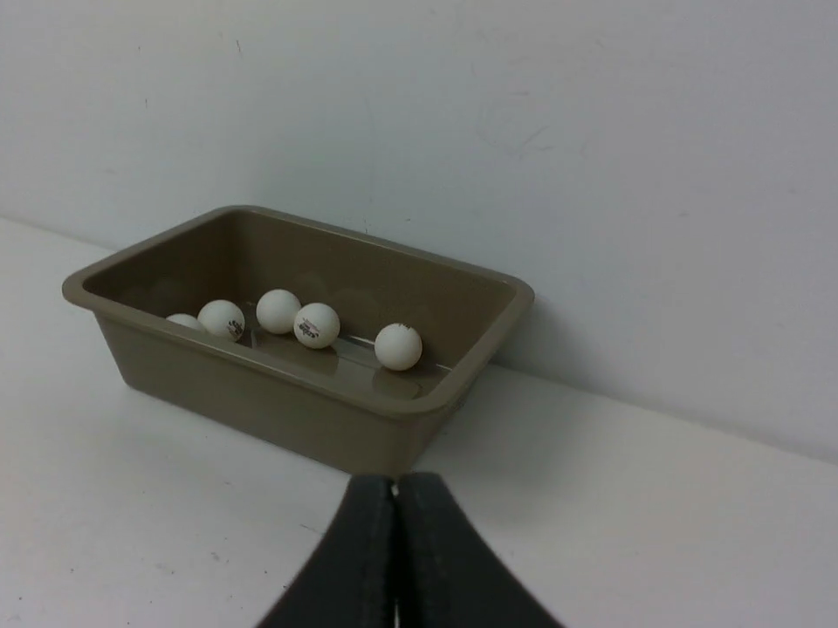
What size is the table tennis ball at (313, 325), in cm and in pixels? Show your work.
True span ≈ 3.9 cm
Edges: (294, 325), (340, 325)
Apparent span = 340 − 294 = 46 px
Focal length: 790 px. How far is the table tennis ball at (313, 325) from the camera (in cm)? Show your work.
Distance = focal length × true span ÷ apparent span = 790 × 3.9 ÷ 46 = 67.0 cm
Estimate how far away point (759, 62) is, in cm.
52.0
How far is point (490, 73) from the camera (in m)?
0.60
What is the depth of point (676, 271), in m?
0.60
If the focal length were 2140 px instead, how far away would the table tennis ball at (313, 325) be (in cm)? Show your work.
Distance = focal length × true span ÷ apparent span = 2140 × 3.9 ÷ 46 = 181.4 cm
